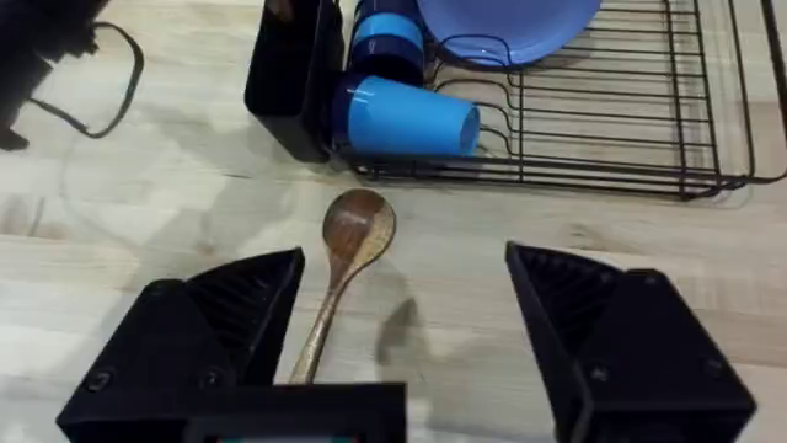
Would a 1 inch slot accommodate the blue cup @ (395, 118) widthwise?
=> no
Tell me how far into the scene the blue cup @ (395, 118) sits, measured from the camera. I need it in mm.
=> 387 millimeters
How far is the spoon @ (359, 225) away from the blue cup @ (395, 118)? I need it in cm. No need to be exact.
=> 12 centimeters
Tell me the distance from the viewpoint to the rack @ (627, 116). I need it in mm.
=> 479 millimeters
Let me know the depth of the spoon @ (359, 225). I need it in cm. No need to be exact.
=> 45 centimeters
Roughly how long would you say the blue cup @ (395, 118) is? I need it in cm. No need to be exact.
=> 13 centimeters
